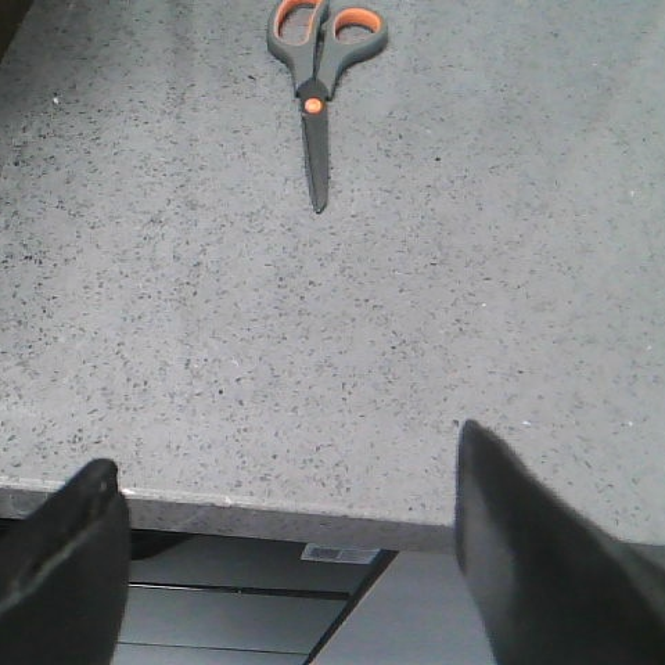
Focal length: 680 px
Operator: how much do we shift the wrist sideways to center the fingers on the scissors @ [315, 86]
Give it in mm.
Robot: Roughly 14 millimetres to the right for the scissors @ [315, 86].
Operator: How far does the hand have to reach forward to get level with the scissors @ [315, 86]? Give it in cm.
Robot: That'd be 33.6 centimetres.
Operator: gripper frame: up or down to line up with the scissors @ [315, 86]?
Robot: In gripper coordinates, the vertical direction toward the scissors @ [315, 86] is up.
